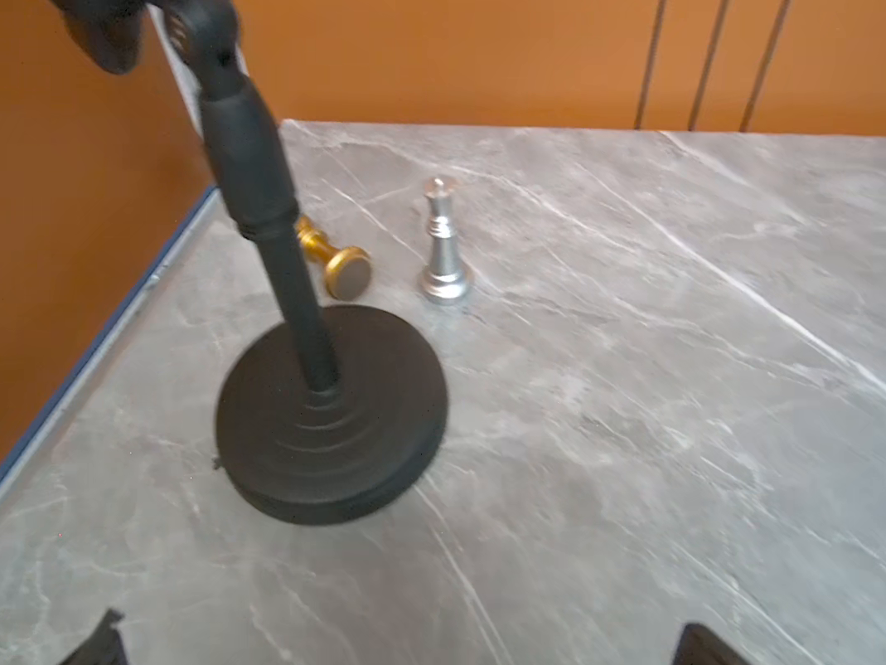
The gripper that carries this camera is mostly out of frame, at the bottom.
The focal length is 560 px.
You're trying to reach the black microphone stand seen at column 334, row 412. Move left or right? Left, I think.
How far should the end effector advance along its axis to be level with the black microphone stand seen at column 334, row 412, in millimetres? 150 mm from the fingertips.
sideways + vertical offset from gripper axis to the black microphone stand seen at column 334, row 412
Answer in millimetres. Go 32 mm to the left and 53 mm down.
